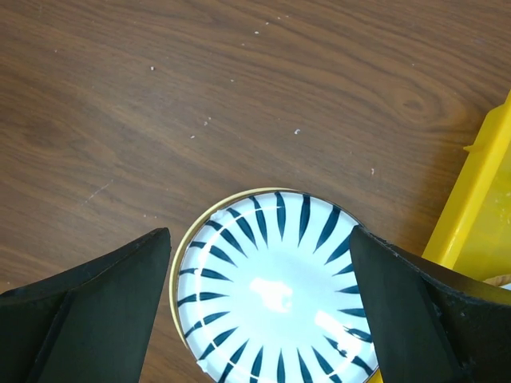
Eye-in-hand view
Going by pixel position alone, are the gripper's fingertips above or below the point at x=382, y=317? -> above
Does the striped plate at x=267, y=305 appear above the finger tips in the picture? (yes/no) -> no
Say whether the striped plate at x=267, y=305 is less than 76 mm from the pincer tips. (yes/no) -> no
